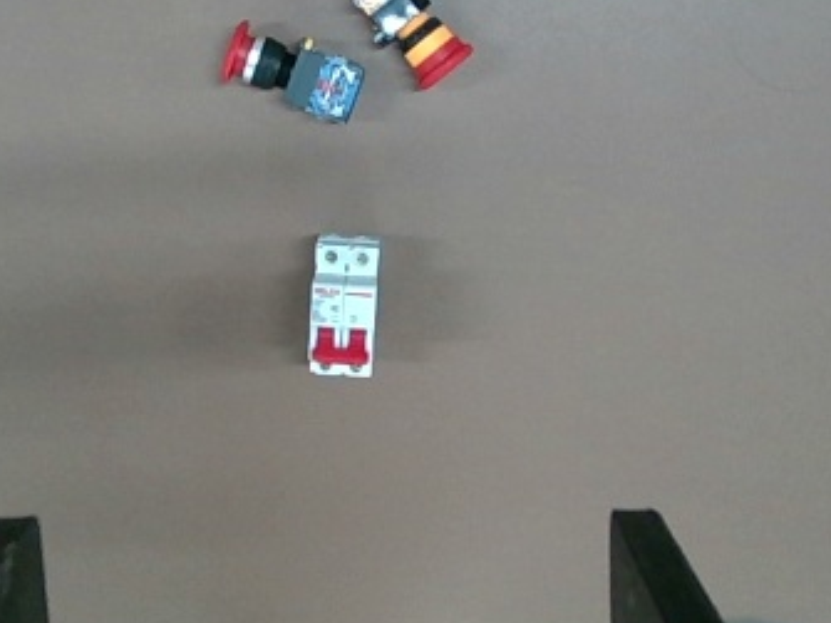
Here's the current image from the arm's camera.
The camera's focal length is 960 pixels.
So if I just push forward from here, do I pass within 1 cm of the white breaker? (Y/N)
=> N
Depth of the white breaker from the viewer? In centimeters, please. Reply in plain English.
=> The white breaker appears at a camera distance of 54.2 cm.
